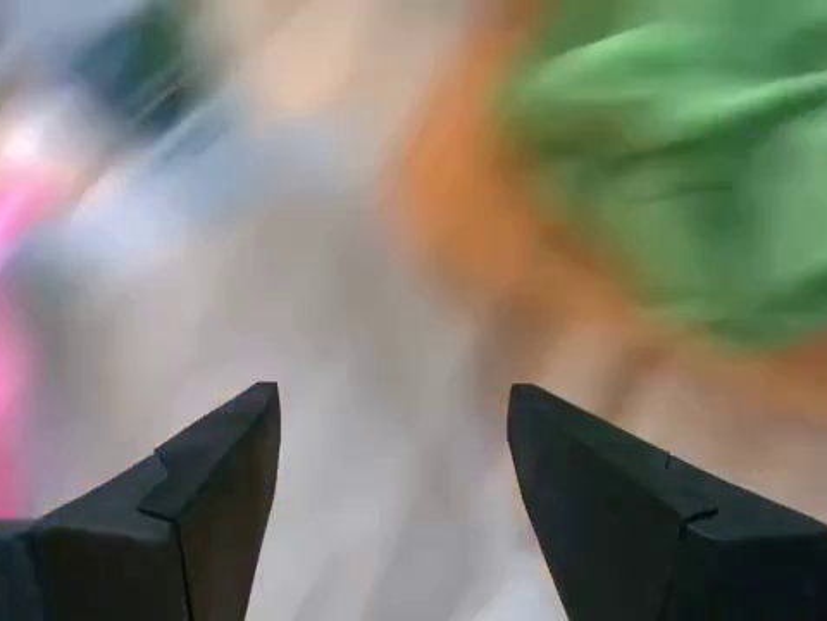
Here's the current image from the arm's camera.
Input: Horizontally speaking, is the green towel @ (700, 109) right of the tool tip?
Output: Yes.
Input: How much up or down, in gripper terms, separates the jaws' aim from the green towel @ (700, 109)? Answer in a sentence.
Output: In the end effector frame, the vertical misalignment between the approach axis and the green towel @ (700, 109) is 5.7 centimeters up.
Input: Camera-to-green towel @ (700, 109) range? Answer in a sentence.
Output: The green towel @ (700, 109) appears at a camera distance of 23.2 centimeters.
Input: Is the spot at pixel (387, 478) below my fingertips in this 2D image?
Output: Yes.
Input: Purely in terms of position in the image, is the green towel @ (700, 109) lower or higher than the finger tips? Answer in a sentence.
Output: The green towel @ (700, 109) is higher in the image.
